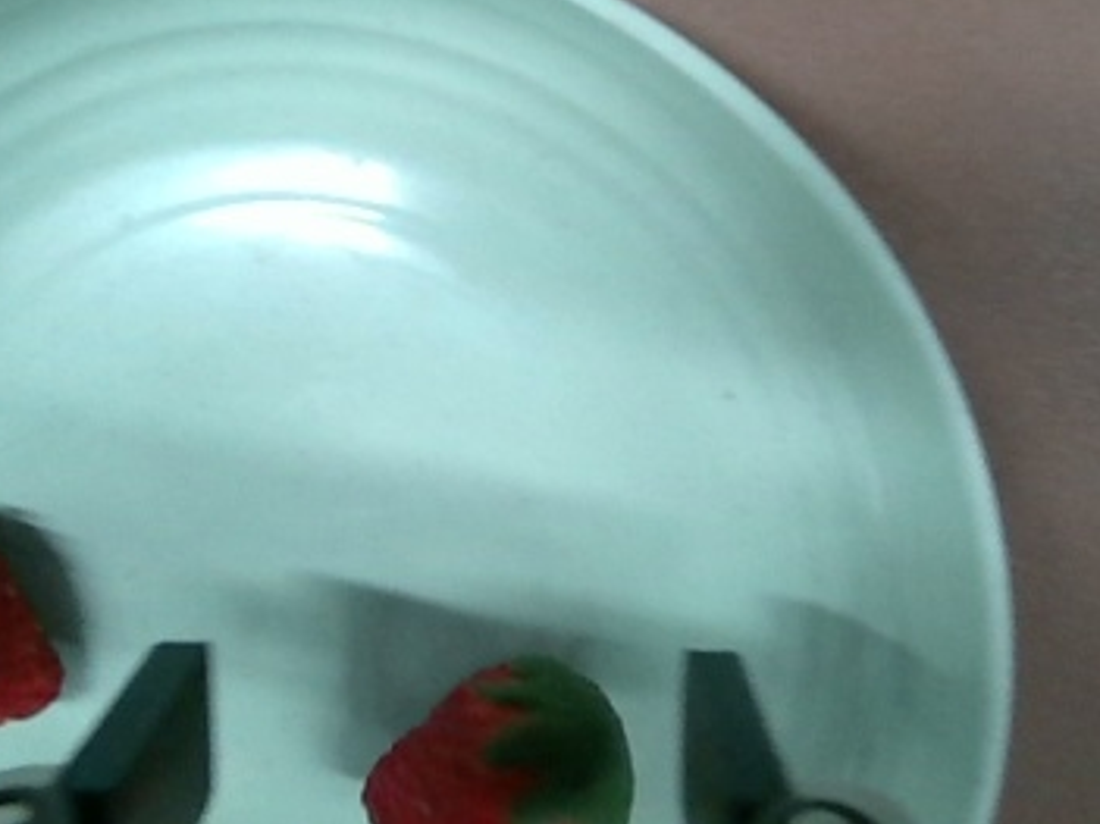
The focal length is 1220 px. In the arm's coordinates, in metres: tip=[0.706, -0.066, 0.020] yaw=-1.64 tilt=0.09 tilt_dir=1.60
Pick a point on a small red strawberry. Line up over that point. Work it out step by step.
Small red strawberry: at (506, 791)
Going straight down, the gripper lands at: (444, 748)
Gap right in the picture ≈ 0.009 m
Gap up in the picture ≈ -0.001 m
Picture right, in the arm's axes = (cos(yaw), sin(yaw)) = (cos(-1.64), sin(-1.64)) = (-0.069, -0.998)
Picture up, in the arm's axes = (-sin(yaw), cos(yaw)) = (0.998, -0.069)
Move = gap right * picture right + gap up * picture up = 0.009 * (-0.069, -0.998) + (-0.001) * (0.998, -0.069) = (-0.002, -0.009) m
Target = tip + move = (0.706, -0.066) + (-0.002, -0.009) = (0.704, -0.075) m
Length of the move = sqrt((-0.002)^2 + (-0.009)^2) = 0.009 m
Lined up to begin with (within 0.02 m)? 0.009 < 0.02, so yes
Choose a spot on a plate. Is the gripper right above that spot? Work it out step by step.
Plate: at (402, 330)
Going straight down, the gripper lands at: (444, 748)
Gap right in the picture ≈ -0.007 m
Gap up in the picture ≈ 0.055 m
Picture right, in the arm's axes = (cos(yaw), sin(yaw)) = (cos(-1.64), sin(-1.64)) = (-0.069, -0.998)
Picture up, in the arm's axes = (-sin(yaw), cos(yaw)) = (0.998, -0.069)
Move = gap right * picture right + gap up * picture up = -0.007 * (-0.069, -0.998) + 0.055 * (0.998, -0.069) = (0.055, 0.003) m
Target = tip + move = (0.706, -0.066) + (0.055, 0.003) = (0.761, -0.063) m
Length of the move = sqrt(0.055^2 + 0.003^2) = 0.055 m
Lined up (within 0.02 m)? 0.055 >= 0.02, so no
